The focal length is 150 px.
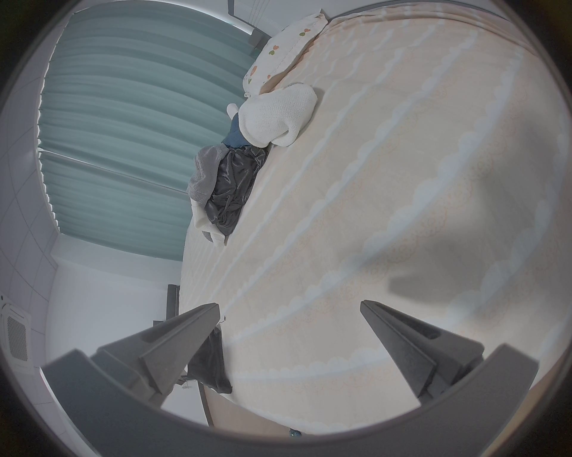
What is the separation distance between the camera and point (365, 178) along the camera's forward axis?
0.14 metres

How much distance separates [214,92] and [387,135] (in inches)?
61.51

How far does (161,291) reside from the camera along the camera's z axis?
2142mm

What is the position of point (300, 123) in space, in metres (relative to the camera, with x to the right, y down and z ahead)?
(0.025, -0.178, 0.230)

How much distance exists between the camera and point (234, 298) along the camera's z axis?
12.11 inches

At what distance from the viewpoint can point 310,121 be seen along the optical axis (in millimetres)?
230

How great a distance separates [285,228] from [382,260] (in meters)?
0.14

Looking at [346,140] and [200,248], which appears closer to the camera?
[346,140]

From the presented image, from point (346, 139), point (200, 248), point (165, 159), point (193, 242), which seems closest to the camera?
point (346, 139)

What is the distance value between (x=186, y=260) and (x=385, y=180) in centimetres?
135.1

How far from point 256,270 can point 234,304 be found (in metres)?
0.11

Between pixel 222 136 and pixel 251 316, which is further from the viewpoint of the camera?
pixel 222 136

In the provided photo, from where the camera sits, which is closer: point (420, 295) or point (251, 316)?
point (420, 295)

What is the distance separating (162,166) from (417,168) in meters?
1.96

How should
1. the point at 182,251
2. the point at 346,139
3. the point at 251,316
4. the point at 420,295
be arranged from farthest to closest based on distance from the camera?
the point at 182,251 → the point at 251,316 → the point at 346,139 → the point at 420,295

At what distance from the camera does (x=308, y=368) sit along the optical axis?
13.3 cm

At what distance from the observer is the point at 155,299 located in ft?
6.54

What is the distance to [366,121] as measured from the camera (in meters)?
0.14

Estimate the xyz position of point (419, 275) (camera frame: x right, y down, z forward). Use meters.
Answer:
(0.095, 0.033, 0.086)

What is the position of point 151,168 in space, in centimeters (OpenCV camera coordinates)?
(-143.6, -64.6, 126.4)

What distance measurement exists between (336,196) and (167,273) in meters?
3.11

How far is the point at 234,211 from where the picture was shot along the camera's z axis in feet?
1.22

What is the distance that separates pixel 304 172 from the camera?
215mm
